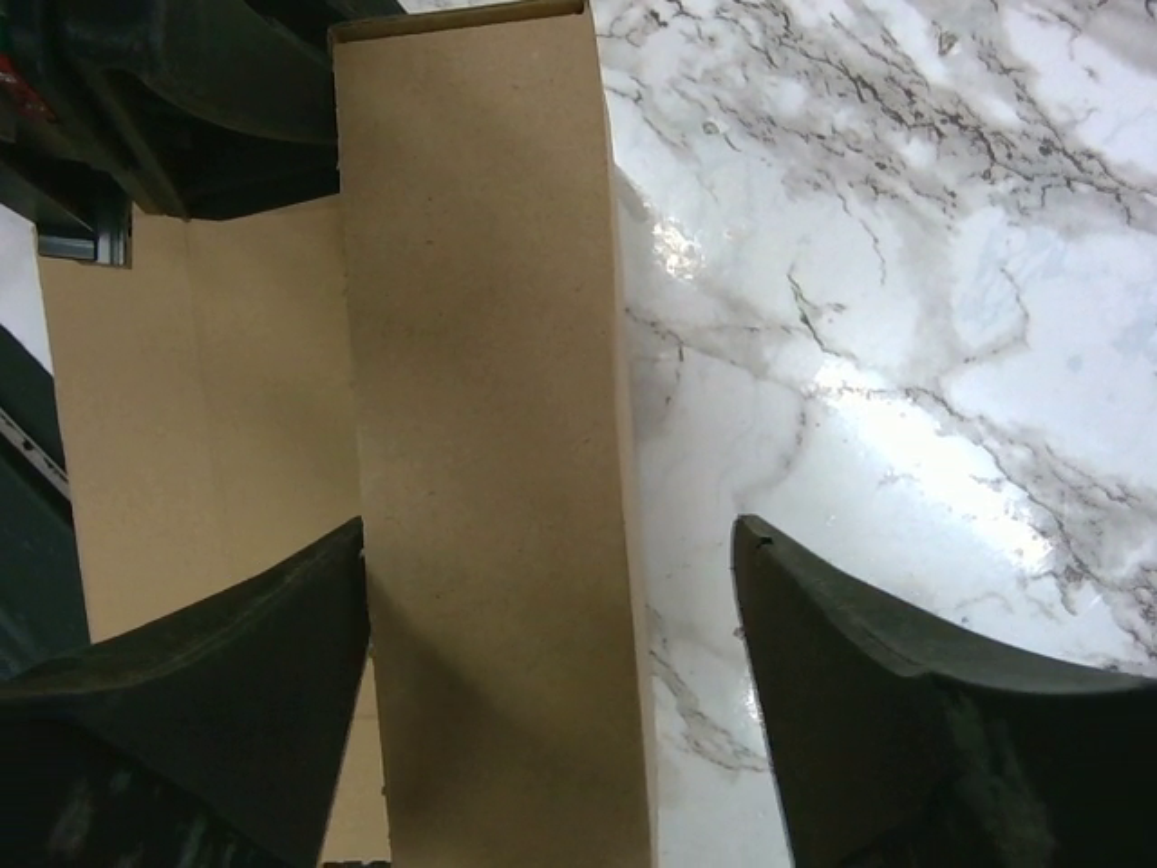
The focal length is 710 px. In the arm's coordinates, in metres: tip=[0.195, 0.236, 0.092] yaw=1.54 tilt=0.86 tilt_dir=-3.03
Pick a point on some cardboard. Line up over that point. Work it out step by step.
Cardboard: at (472, 122)
Going straight down, the gripper lands at: (554, 531)
Offset right in the image ≈ -0.011 m
Offset up in the image ≈ 0.079 m
Image right, in the arm's axes = (cos(yaw), sin(yaw)) = (cos(1.54), sin(1.54)) = (0.031, 1.000)
Image up, in the arm's axes = (-sin(yaw), cos(yaw)) = (-1.000, 0.031)
Move = offset right × image right + offset up × image up = -0.011 × (0.031, 1.000) + 0.079 × (-1.000, 0.031) = (-0.079, -0.009) m
Target = tip + move = (0.195, 0.236) + (-0.079, -0.009) = (0.116, 0.227) m
Length of the move = √((-0.079)² + (-0.009)²) = 0.080 m
Lined up already (within 0.02 m)? 0.080 ≥ 0.02, so no
